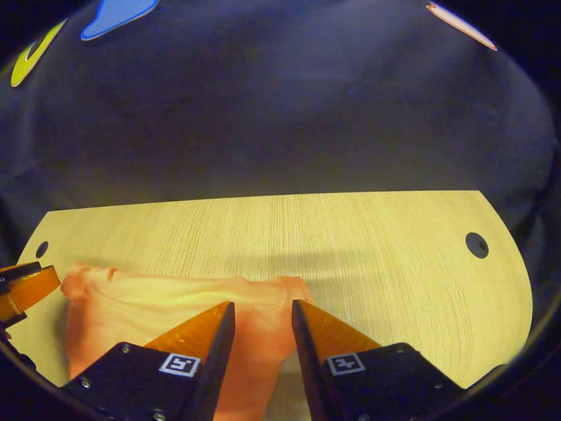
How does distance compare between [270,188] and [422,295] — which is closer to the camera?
[422,295]

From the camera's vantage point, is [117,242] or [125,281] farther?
[117,242]

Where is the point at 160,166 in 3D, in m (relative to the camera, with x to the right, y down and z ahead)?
(-0.192, -0.083, 0.296)

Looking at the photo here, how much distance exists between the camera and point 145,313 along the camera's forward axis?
180 mm

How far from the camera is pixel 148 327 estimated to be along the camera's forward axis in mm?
166

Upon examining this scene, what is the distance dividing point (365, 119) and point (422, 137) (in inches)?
4.30

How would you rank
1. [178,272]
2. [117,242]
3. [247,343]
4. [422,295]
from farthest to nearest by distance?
[117,242]
[178,272]
[422,295]
[247,343]

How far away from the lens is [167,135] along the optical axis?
10.13 inches

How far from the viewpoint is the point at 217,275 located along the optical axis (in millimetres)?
235

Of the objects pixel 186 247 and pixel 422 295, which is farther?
pixel 186 247

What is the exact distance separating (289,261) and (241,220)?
10.7cm

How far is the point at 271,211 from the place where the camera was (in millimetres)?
326

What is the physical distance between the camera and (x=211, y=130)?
0.260m

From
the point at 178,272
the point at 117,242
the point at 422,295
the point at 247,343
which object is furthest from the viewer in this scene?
the point at 117,242

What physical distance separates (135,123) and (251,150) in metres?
0.185

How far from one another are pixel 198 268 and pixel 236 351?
0.128m

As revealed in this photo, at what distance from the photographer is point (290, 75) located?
0.207 m

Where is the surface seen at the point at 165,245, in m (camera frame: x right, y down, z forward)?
(-0.167, 0.058, 0.272)

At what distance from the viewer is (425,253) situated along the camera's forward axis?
24.0 centimetres

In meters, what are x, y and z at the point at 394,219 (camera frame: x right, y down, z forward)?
(0.179, 0.015, 0.297)

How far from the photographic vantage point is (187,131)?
257mm

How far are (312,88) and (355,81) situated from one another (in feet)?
0.188

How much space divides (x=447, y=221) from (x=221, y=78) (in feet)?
1.363
